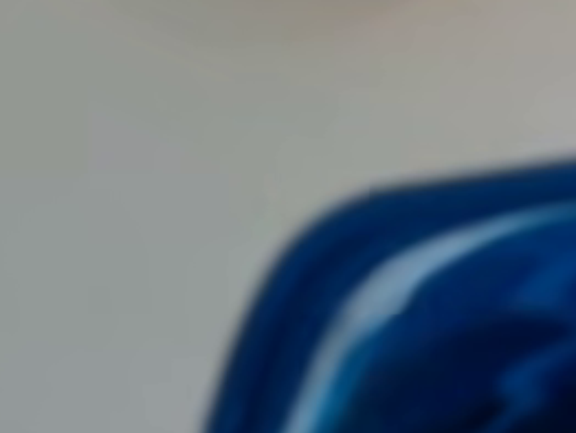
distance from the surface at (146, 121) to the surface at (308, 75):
2 cm.
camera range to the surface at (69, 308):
17 cm.
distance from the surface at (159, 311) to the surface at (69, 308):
1 cm.
